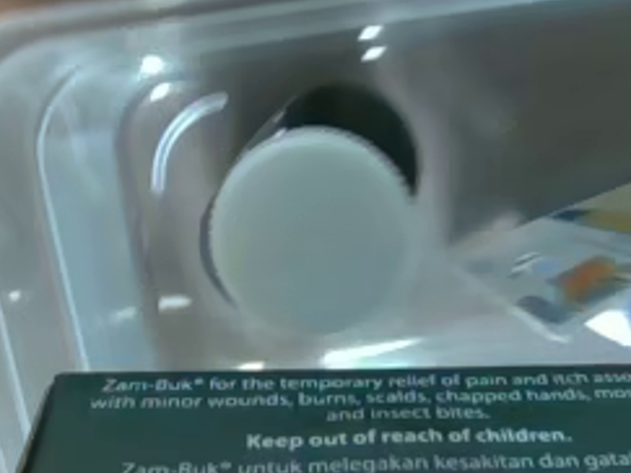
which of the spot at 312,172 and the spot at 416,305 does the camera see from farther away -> spot at 416,305
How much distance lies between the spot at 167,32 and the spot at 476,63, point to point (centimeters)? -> 8.3
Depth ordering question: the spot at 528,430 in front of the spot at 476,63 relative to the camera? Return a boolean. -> true
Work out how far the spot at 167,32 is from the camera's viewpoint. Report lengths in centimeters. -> 22.6
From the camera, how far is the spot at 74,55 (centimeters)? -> 22.6
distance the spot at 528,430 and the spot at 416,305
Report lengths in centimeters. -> 16.8
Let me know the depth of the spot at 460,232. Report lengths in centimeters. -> 23.8
